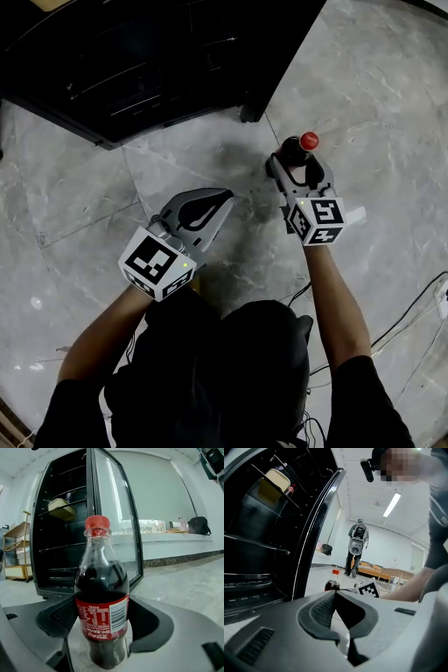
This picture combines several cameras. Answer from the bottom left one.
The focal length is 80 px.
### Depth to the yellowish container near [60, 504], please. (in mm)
278 millimetres

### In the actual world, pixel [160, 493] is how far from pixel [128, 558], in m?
1.453 metres

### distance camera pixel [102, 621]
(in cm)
7.2 centimetres

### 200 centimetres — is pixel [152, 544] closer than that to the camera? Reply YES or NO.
YES

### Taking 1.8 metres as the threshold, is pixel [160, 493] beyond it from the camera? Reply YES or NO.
NO

